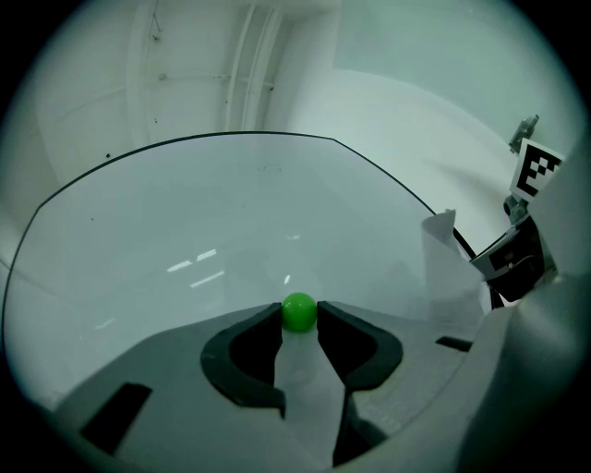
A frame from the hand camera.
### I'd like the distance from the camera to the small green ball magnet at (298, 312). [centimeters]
10.1 centimeters

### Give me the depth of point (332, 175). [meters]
0.288 meters

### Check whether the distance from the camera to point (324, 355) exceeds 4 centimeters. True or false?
true

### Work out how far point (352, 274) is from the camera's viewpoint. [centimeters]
13.7 centimeters

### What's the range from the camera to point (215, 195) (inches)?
6.6 inches

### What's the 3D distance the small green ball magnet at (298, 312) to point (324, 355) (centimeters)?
4.0 centimeters

